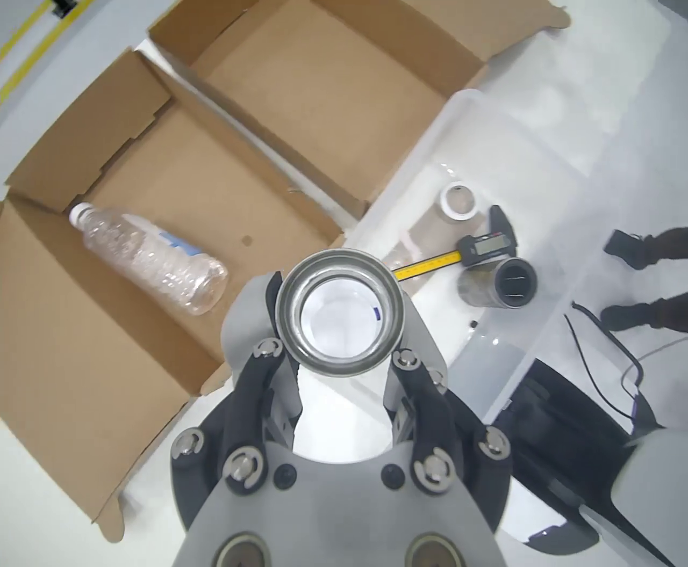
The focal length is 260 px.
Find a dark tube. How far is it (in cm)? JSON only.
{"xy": [513, 285], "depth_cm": 26.4}
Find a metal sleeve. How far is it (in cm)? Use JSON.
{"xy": [340, 263], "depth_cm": 10.3}
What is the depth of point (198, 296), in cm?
26.8
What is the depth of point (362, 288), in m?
0.10
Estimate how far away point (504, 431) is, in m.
0.75
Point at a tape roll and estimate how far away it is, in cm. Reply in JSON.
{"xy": [459, 200], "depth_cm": 31.7}
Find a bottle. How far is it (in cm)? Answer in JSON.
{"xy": [150, 257], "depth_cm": 25.3}
